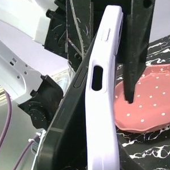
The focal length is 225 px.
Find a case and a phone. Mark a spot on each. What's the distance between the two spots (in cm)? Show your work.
Case: at (103, 100), depth ≈ 9.7 cm
Phone: at (64, 129), depth ≈ 9.3 cm
Gap across the image ≈ 2.0 cm
Depth gap = 9.7 − 9.3 = 0.4 cm
Total distance = √(gap across the image² + depth gap²) = √(2.0² + 0.4²) = 2.0 cm
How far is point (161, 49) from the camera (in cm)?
61.5
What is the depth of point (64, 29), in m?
0.30
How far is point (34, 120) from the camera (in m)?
0.47
